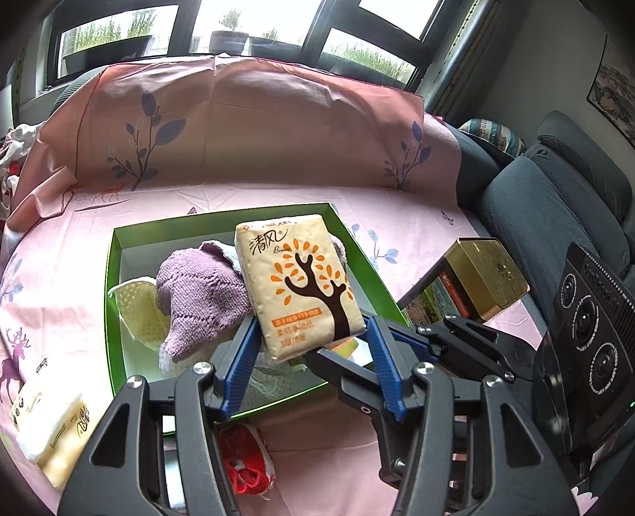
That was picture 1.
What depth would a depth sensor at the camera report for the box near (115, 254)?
The camera sees the box near (115, 254) at a depth of 0.185 meters.
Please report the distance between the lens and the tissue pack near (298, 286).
The tissue pack near (298, 286) appears at a camera distance of 0.115 meters.
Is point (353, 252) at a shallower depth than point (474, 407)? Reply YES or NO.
NO
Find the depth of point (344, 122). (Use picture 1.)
The camera is separated from point (344, 122) by 0.462 meters.
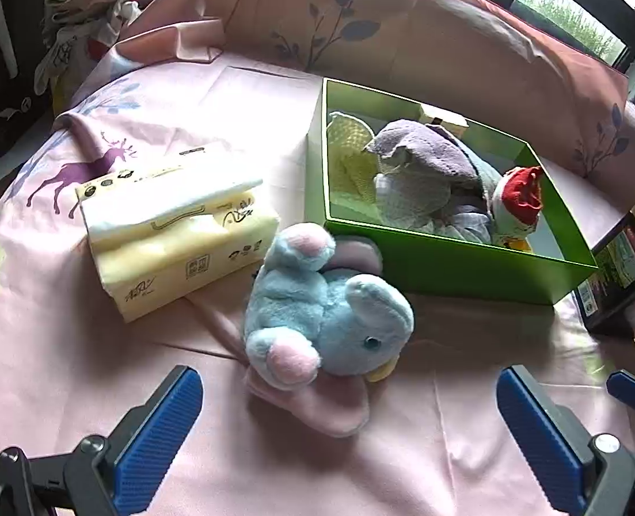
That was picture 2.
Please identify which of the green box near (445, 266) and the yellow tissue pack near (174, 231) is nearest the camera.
In the comparison between the green box near (445, 266) and the yellow tissue pack near (174, 231), the closer to the camera is the yellow tissue pack.
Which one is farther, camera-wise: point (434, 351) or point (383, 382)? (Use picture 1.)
Of point (434, 351) and point (383, 382), the one sitting further away is point (434, 351).
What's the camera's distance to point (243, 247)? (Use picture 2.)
Point (243, 247) is at a depth of 0.232 meters.
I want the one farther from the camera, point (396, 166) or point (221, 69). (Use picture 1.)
Between point (396, 166) and point (221, 69), the greater distance from the camera belongs to point (396, 166).
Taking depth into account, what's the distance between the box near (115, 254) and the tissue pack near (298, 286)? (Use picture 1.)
The segment joining the box near (115, 254) and the tissue pack near (298, 286) has a length of 0.210 meters.
